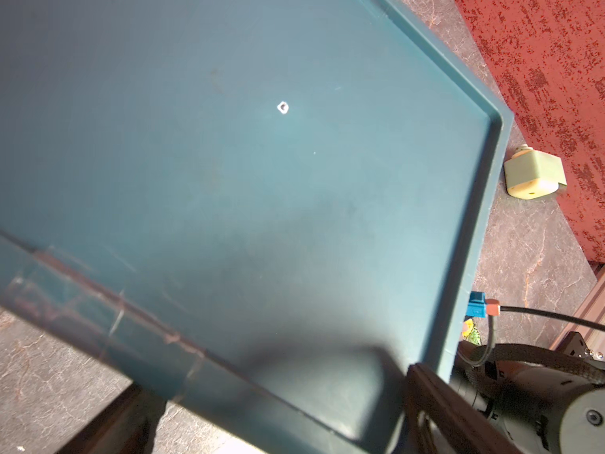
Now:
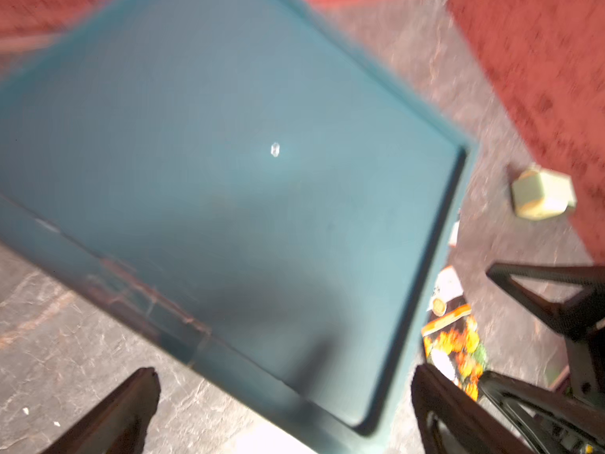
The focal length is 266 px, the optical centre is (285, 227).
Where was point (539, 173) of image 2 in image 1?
[533, 151]
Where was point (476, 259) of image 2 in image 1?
hidden
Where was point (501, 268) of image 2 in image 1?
moved
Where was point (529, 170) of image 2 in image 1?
[523, 148]
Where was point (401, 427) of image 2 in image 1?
hidden
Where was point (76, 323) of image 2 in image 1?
[37, 333]
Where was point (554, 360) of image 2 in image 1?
[541, 338]
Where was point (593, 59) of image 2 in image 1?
[589, 31]
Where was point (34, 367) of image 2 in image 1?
out of view
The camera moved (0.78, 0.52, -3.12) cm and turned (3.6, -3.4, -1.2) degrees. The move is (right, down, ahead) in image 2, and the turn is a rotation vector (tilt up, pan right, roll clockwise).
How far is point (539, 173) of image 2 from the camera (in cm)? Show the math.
Same point in image 1: (533, 151)
Lens distortion: small
Without the rotation = (533, 151) rotated by (-3.6, 3.4, 1.2) degrees = (561, 170)
Shift in x = 561 - 539 = 22 px
Pixels from centre = 561 - 285 = 276 px
Depth = (focal length * move right - pixels from centre * move ahead) / shift = (266 * 0.78 - 276 * (-3.12)) / 22 = (207.48 - (-861.12)) / 22 = 1068.6 / 22 = 48.6 cm
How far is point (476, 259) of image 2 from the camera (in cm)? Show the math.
Same point in image 1: hidden, so can't triangulate
Depth: about 44.5 cm
